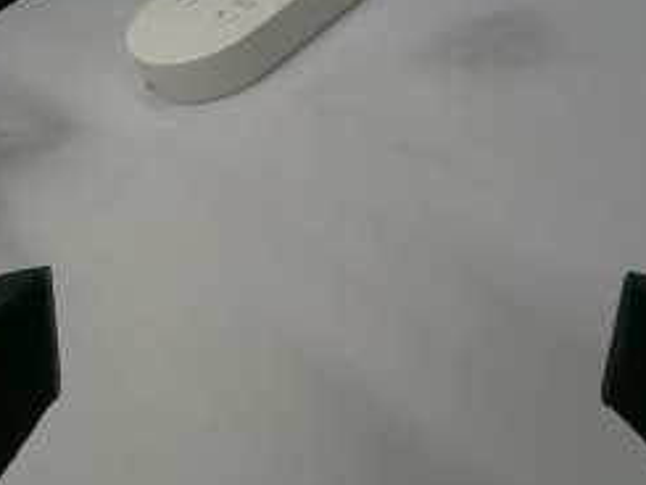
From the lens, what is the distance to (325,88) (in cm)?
32.0

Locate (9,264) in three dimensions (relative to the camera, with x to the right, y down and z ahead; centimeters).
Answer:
(-16.8, 1.2, 29.2)

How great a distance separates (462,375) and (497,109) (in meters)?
0.14

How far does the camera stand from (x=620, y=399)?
0.09m

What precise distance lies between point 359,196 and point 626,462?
0.14 metres

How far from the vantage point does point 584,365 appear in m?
0.20

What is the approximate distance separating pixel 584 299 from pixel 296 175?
0.14m

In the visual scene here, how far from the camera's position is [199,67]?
0.32 metres

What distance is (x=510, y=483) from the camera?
181 millimetres

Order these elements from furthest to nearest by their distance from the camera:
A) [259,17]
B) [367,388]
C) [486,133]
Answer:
[259,17]
[486,133]
[367,388]

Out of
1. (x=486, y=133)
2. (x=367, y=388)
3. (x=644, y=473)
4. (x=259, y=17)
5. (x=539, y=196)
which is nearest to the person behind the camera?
(x=644, y=473)

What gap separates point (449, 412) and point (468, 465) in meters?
0.02

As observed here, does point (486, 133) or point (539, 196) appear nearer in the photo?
point (539, 196)

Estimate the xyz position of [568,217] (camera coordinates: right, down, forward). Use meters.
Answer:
(0.096, -0.010, 0.235)

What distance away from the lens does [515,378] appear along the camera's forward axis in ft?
0.66

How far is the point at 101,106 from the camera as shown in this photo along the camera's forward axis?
36.4cm

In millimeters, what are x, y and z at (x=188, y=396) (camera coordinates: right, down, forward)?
(-53, 61, 223)

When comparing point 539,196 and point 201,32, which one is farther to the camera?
point 201,32

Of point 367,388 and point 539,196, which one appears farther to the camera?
point 539,196

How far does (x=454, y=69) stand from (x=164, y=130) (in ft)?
0.54

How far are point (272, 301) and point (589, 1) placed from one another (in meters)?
0.23

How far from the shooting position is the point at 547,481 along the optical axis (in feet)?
0.59

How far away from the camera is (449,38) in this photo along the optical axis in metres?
0.32
